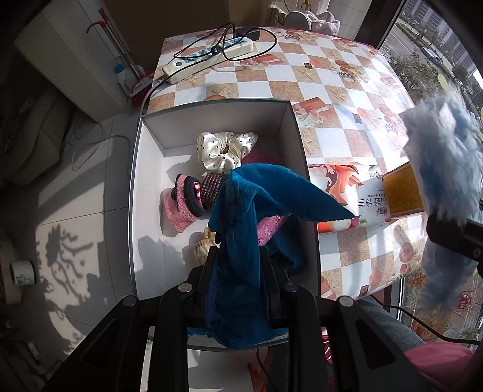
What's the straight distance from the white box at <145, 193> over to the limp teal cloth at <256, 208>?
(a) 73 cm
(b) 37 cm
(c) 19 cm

(c) 19 cm

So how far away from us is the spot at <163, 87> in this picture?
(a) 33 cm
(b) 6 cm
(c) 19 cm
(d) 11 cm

(a) 33 cm

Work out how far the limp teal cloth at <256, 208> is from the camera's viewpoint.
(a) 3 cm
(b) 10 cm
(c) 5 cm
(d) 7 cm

(b) 10 cm

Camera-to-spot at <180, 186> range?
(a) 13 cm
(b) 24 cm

(b) 24 cm

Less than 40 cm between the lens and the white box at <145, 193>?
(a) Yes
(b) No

(a) Yes

